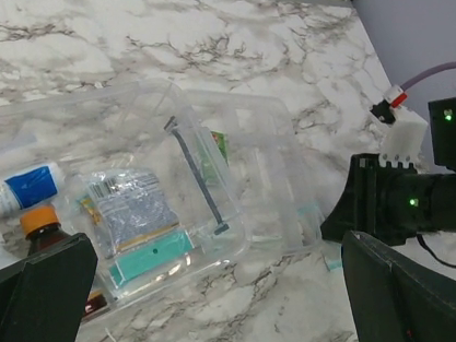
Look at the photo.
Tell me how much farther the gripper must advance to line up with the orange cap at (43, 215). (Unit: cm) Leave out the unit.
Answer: 13.2
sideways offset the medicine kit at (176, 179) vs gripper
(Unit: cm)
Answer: left 5.8
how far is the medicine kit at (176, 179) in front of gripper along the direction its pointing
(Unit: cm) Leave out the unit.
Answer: 23.0
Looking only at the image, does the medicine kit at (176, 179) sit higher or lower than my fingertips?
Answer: higher
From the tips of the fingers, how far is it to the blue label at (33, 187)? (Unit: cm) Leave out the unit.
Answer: 27.4
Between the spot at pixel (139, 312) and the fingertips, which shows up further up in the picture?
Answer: the fingertips
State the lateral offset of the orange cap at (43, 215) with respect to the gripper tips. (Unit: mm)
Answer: left 155
